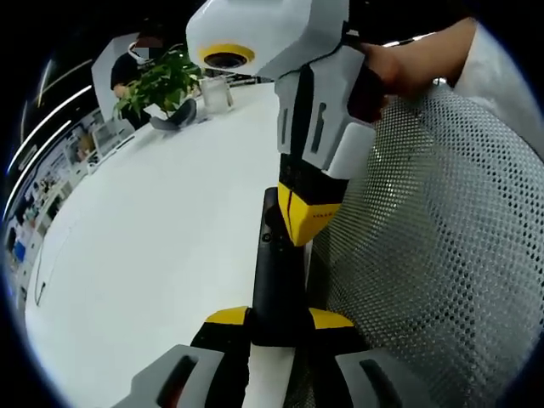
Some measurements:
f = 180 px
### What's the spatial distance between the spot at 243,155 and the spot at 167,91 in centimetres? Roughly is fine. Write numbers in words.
forty-seven centimetres

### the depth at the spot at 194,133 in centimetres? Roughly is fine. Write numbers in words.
forty-one centimetres

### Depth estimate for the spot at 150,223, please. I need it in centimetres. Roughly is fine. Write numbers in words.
twenty centimetres

